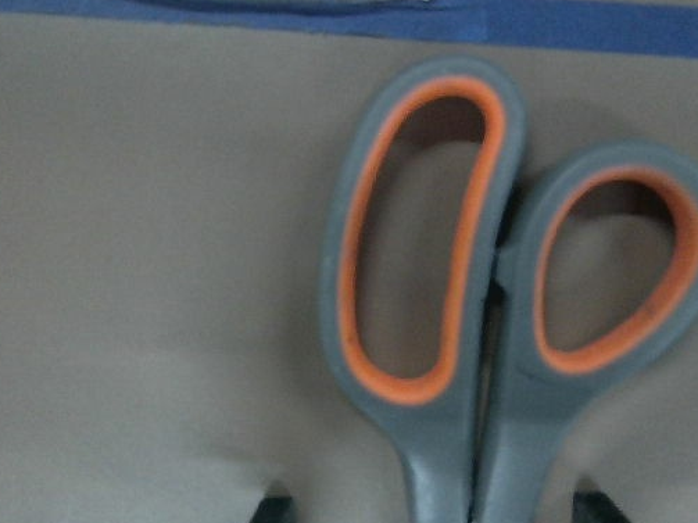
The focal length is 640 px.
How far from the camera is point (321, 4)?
0.432 ft

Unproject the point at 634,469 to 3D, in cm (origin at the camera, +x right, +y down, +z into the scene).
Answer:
(6.4, 4.7, 13.9)

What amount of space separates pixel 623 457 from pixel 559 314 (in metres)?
0.036

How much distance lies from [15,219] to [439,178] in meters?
0.089

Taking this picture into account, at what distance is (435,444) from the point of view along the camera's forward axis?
0.423ft

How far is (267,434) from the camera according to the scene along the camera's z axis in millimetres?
142

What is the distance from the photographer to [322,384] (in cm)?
14.0

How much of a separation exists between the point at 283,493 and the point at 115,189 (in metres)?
0.075

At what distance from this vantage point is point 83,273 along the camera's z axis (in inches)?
5.51

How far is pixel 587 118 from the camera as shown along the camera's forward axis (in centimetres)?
13.2

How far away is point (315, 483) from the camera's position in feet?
0.469

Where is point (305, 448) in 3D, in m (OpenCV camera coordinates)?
(-0.010, 0.042, 0.142)

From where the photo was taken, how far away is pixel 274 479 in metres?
0.143

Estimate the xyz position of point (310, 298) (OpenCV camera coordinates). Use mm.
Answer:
(-8, 8, 138)

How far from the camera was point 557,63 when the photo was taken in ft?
0.429

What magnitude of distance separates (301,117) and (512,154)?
1.70 inches

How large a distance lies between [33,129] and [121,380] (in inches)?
2.19

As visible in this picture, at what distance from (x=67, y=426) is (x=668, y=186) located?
136 millimetres
